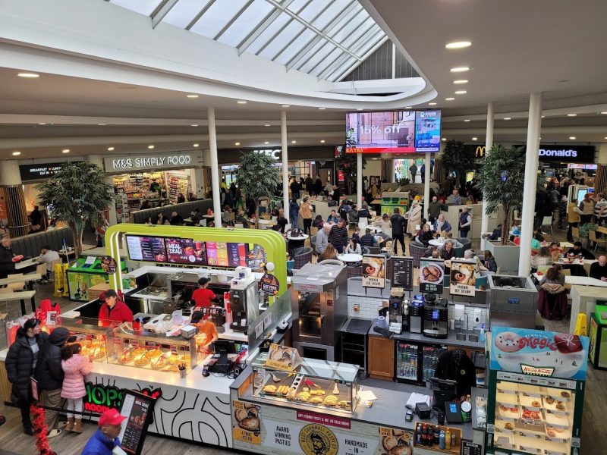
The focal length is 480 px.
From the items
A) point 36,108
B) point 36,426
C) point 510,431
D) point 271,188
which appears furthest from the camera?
point 271,188

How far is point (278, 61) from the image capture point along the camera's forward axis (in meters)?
12.7

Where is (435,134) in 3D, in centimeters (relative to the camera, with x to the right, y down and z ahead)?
(457, -323, 1666)

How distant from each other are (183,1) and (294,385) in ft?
20.5

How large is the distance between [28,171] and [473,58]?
50.4 ft

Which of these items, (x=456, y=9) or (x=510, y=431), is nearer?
(x=456, y=9)

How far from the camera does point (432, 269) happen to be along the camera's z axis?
7398mm

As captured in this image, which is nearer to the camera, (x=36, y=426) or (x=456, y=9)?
(x=456, y=9)

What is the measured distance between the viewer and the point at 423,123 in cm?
1673

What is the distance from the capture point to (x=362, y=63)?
1795 centimetres

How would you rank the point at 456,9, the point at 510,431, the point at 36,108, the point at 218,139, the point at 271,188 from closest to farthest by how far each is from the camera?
1. the point at 456,9
2. the point at 510,431
3. the point at 36,108
4. the point at 271,188
5. the point at 218,139

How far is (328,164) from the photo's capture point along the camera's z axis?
2889 cm

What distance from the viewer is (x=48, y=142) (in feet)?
47.3

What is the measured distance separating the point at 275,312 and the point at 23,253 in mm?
10473

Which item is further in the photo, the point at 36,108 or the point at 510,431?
the point at 36,108

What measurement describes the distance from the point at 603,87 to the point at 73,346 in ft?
34.7

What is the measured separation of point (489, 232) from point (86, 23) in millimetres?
12603

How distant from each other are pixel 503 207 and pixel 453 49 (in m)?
7.22

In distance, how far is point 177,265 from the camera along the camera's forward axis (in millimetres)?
9016

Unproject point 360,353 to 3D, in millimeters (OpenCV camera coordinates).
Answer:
(875, 1944, 7430)

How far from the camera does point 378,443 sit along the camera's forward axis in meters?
5.15

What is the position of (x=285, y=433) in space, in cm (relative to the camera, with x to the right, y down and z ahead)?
(-21, 241, 561)

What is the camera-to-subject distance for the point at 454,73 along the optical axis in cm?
786
